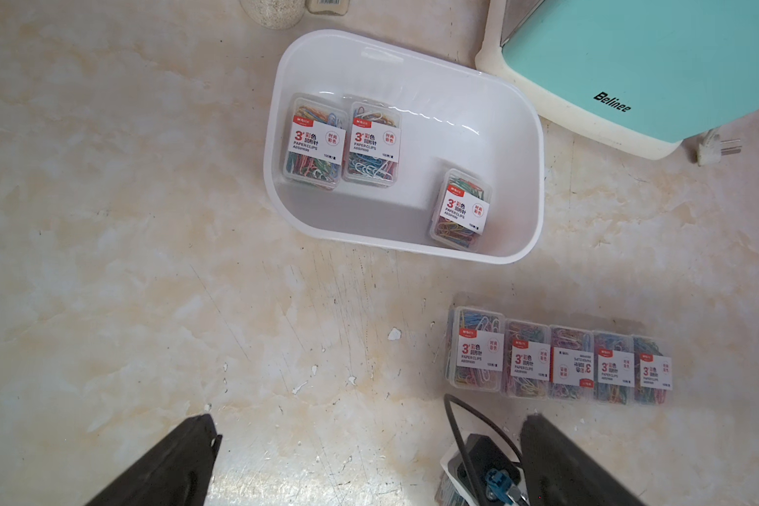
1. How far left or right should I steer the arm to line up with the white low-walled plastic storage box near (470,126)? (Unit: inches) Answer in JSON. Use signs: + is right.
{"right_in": 4.6}
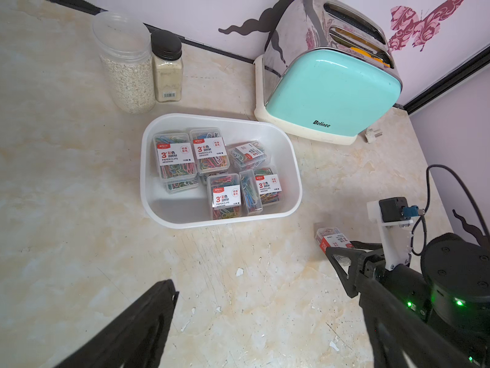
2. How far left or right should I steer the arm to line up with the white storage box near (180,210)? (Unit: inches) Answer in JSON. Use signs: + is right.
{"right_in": -5.1}
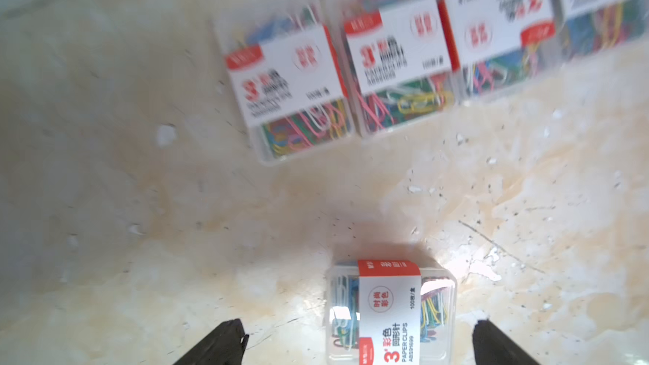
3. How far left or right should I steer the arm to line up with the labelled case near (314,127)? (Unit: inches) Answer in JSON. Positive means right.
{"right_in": -0.7}
